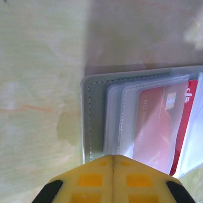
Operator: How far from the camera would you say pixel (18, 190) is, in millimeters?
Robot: 83
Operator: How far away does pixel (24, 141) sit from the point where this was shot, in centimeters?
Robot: 7.5
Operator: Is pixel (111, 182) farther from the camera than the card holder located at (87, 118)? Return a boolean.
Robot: false
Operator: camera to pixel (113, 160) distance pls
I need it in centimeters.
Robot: 8.2
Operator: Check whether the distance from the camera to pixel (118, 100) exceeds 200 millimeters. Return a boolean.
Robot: false
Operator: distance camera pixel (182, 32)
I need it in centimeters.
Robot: 9.7
